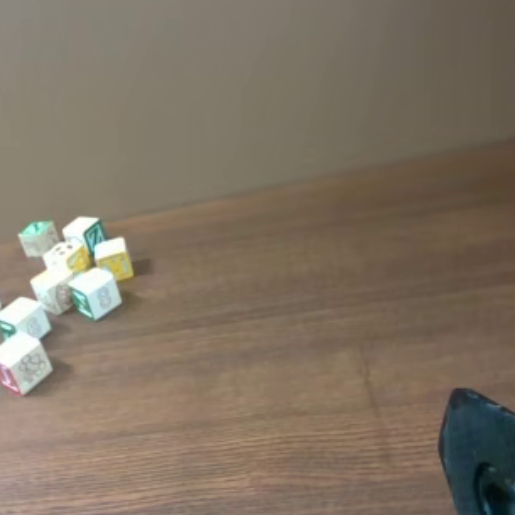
Camera-to-pale wooden figure-eight cube seen at x=93, y=287 range?
[1] 990 millimeters [2] 461 millimeters [3] 2130 millimeters
Answer: 2
Is the breadth of the pale wooden figure-eight cube seen at x=93, y=287 smaller than 30 millimeters?
[1] Yes [2] No
Answer: 2
